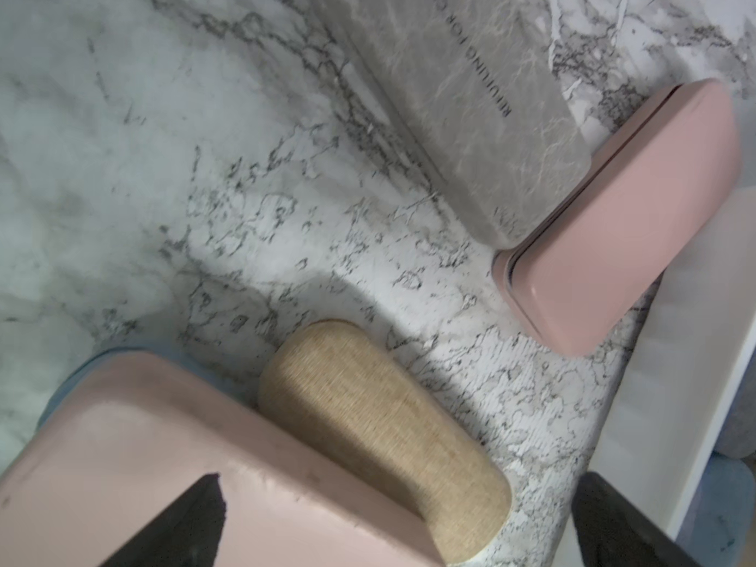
How far to the side of the end effector does the pink case @ 589,261 lie in meters?
right: 0.104 metres
Report the distance the marbled grey case @ 421,14 lies ahead of the fingertips along the gripper's heading. Measure in meters.
0.113 metres
Estimate the sideways and vertical offset of the marbled grey case @ 421,14 from the gripper's line of sight. Measure in meters.
right: 0.013 metres; up: 0.112 metres
